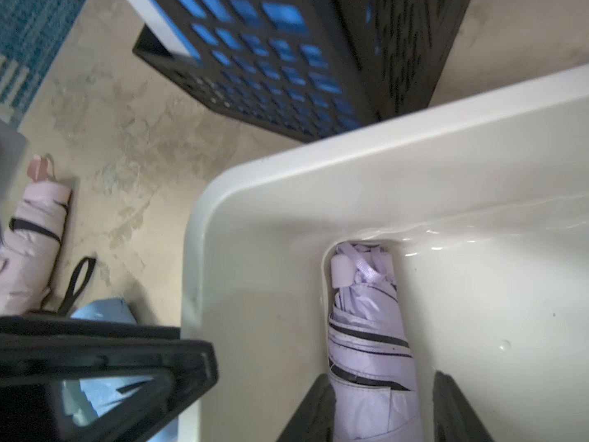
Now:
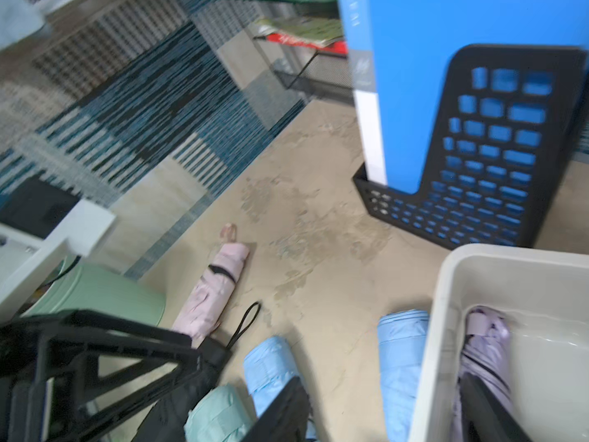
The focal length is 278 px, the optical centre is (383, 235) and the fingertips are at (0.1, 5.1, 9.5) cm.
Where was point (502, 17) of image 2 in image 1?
out of view
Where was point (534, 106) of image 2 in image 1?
out of view
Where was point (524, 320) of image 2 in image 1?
[403, 237]
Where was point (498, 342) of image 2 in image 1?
[371, 287]
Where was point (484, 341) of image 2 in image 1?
[352, 292]
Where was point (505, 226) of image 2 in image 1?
[334, 101]
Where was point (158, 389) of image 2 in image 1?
out of view
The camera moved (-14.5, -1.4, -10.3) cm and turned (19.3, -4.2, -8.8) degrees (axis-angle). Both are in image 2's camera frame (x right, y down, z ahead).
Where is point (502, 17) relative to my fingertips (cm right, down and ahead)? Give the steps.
In image 1: out of view, so can't triangulate
Estimated depth: about 22.2 cm
Right of the camera: about 9.6 cm
Down from the camera: about -16.2 cm
Offset = (right, down, depth) - fingertips = (9.6, -16.2, 22.2) - (0.1, 5.1, 9.5) = (9.5, -21.3, 12.7) cm
If I closed now, would that point be between the fingertips? no
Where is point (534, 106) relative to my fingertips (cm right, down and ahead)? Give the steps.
In image 1: out of view, so can't triangulate
Estimated depth: about 18.6 cm
Right of the camera: about 10.1 cm
Down from the camera: about -8.0 cm
Offset = (right, down, depth) - fingertips = (10.1, -8.0, 18.6) - (0.1, 5.1, 9.5) = (10.0, -13.1, 9.1) cm
If I closed now, would that point be between the fingertips? no
